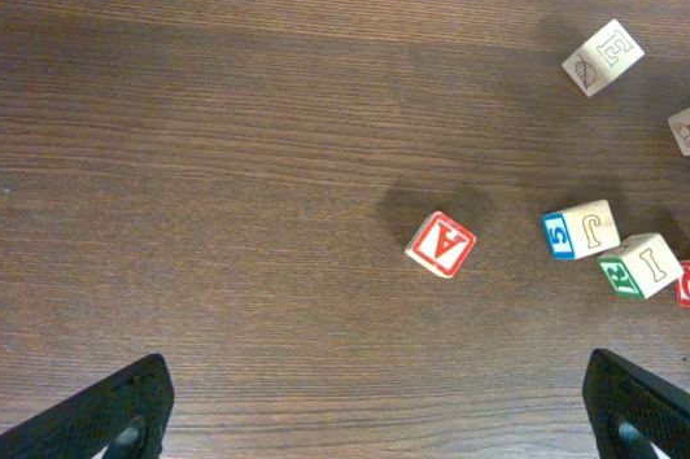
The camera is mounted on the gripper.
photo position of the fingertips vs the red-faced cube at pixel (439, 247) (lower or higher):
lower
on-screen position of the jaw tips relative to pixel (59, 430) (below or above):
above
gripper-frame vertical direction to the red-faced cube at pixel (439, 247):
down
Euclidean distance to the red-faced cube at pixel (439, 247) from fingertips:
6.4 inches
